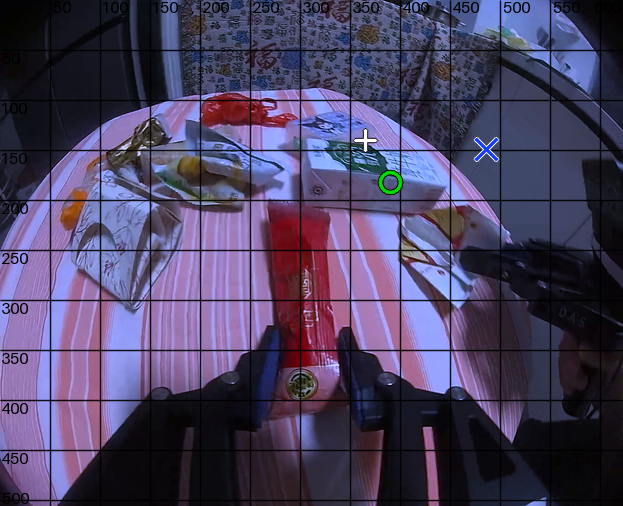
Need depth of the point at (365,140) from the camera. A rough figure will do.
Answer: 233 millimetres
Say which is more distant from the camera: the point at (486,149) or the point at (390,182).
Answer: the point at (486,149)
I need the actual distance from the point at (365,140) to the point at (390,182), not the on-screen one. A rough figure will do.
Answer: 105 millimetres
